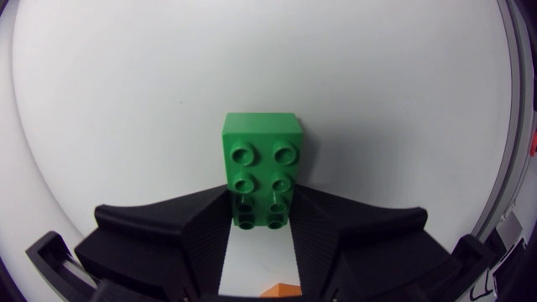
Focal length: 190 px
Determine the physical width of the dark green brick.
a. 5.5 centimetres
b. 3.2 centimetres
b
